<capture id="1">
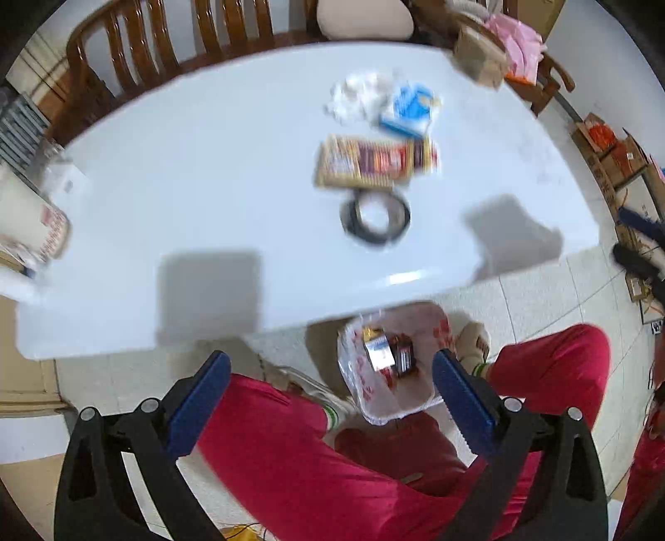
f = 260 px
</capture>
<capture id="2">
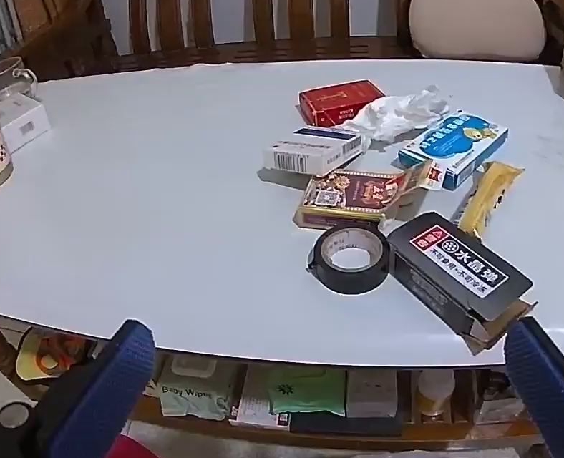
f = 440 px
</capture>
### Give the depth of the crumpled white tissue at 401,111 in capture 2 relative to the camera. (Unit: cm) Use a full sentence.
The crumpled white tissue at 401,111 in capture 2 is at a depth of 42.5 centimeters.

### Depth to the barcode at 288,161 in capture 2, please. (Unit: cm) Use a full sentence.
The z-distance from the camera to the barcode at 288,161 in capture 2 is 36.8 centimeters.

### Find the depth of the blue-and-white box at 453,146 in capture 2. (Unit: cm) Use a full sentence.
The estimated depth of the blue-and-white box at 453,146 in capture 2 from the camera is 37.2 centimeters.

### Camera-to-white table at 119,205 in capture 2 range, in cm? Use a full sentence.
The range from the camera to the white table at 119,205 in capture 2 is 40.8 centimeters.

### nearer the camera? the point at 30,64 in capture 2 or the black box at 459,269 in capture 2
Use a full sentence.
Of the point at 30,64 in capture 2 and the black box at 459,269 in capture 2, the camera is closer to the black box at 459,269 in capture 2.

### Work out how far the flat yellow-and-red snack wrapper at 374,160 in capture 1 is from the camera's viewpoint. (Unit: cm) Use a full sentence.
In camera coordinates, the flat yellow-and-red snack wrapper at 374,160 in capture 1 has a depth of 22.3 centimeters.

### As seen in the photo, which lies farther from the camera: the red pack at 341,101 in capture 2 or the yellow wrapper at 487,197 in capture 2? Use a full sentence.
Checking the red pack at 341,101 in capture 2 against the yellow wrapper at 487,197 in capture 2, the farther from the camera turns out to be the red pack.

